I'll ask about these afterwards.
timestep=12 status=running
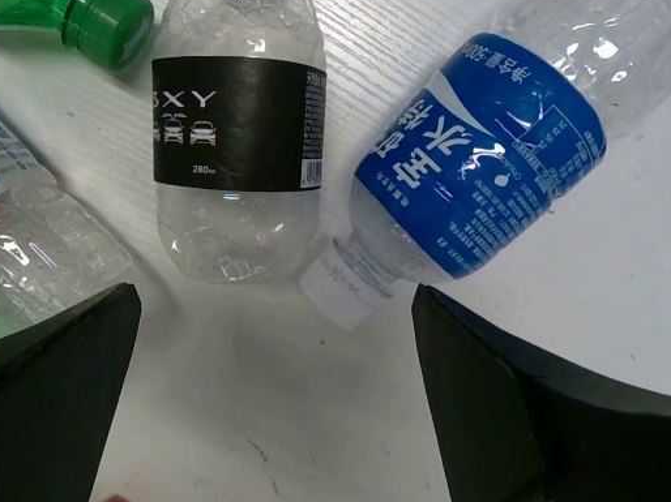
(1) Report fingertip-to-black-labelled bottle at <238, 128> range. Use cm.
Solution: 5.6 cm
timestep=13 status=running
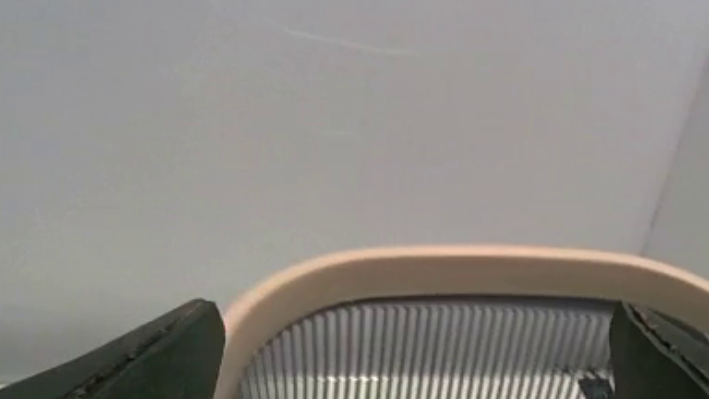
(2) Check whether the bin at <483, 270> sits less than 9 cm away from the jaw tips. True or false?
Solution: False
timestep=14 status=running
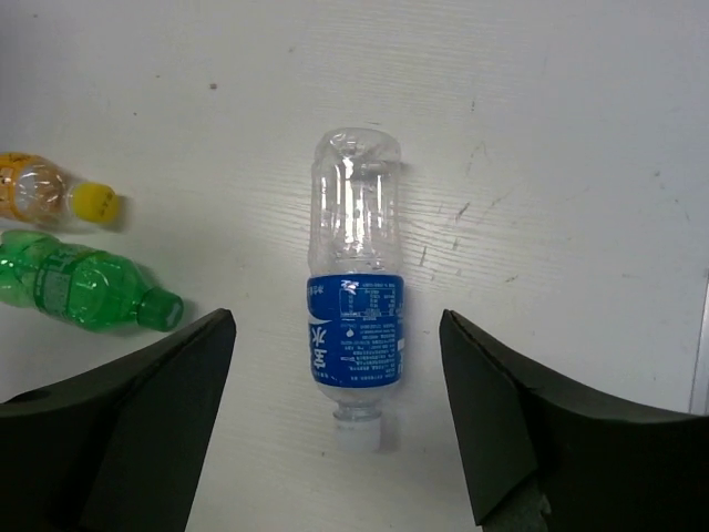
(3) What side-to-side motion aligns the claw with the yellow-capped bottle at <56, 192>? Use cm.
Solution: Left: 23.5 cm
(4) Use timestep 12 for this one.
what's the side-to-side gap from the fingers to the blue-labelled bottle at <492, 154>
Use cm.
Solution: Right: 6.9 cm
